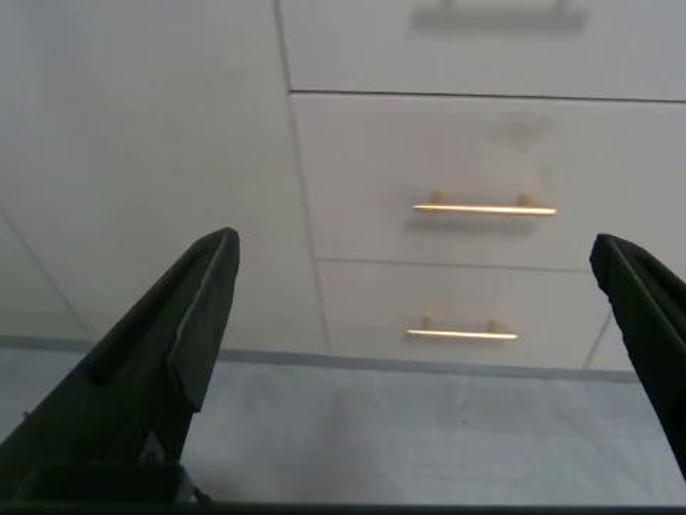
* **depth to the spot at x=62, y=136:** 52.5 cm.
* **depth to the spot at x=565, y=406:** 73.1 cm.
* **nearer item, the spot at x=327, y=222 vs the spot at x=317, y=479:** The spot at x=327, y=222.
